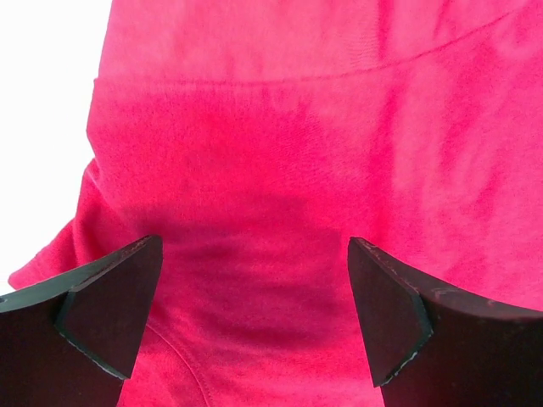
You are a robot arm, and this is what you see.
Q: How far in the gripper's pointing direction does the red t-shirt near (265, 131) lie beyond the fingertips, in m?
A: Something like 0.029 m.
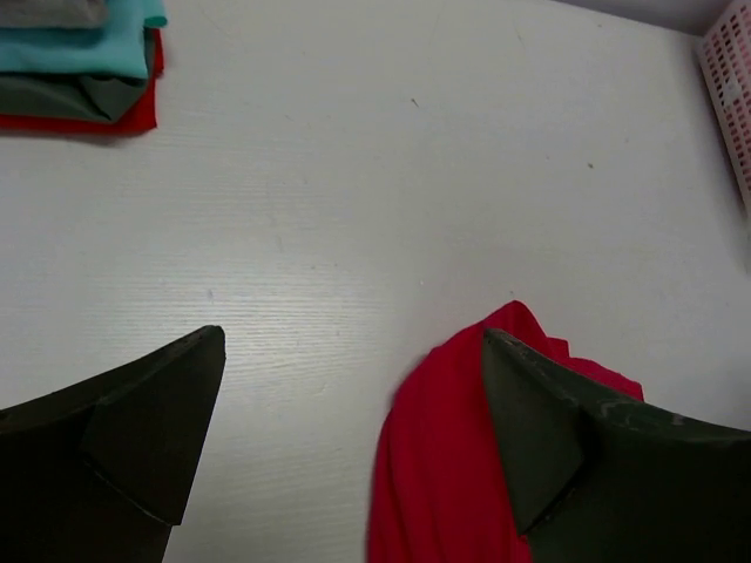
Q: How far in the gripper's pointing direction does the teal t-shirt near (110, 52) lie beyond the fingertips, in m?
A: Something like 0.235 m.
